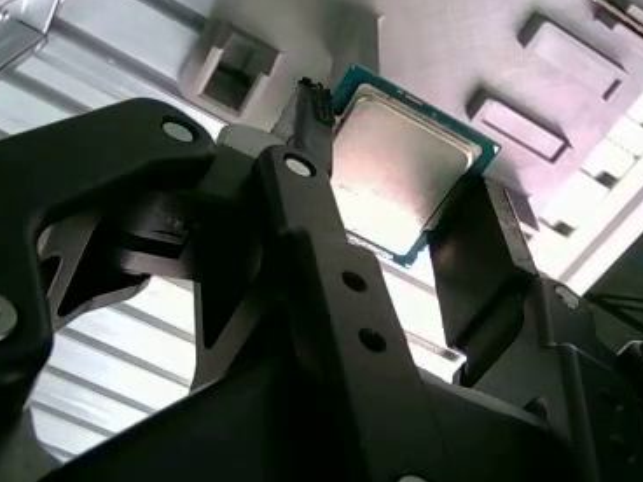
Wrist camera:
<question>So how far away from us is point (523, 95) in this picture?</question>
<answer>36.7 centimeters</answer>
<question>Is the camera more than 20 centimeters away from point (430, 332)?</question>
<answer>yes</answer>
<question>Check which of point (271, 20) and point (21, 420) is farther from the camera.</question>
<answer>point (271, 20)</answer>
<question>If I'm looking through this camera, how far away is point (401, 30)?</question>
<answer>35.2 centimeters</answer>
